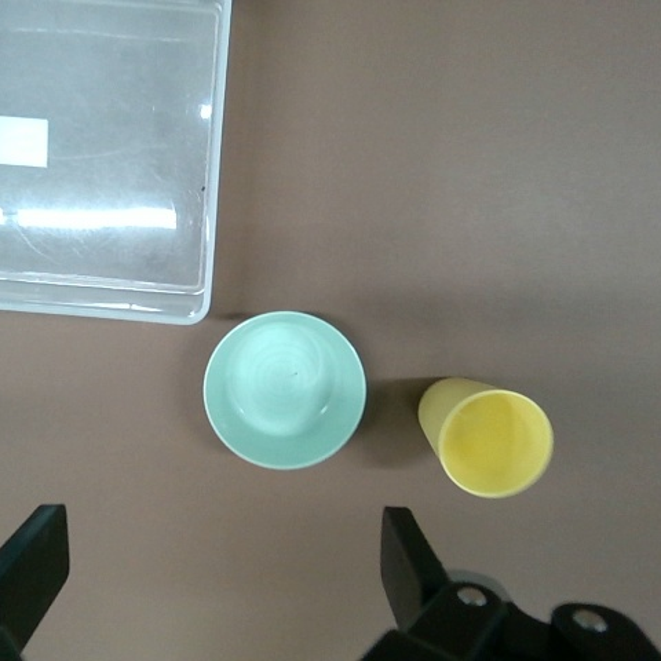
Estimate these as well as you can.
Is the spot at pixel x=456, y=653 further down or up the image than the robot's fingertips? The spot at pixel x=456, y=653 is further down in the image.
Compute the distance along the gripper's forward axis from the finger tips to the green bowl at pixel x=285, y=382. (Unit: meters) Estimated 0.274 meters.
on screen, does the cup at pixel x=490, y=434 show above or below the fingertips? In the frame, the cup at pixel x=490, y=434 is above the fingertips.
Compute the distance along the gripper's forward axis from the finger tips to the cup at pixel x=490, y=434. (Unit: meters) Estimated 0.254 meters.
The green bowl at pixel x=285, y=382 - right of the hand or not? Yes
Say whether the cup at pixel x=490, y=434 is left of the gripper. No
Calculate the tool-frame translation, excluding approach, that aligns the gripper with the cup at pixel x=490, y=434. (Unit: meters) The gripper should go 0.194 meters right and 0.038 meters down.
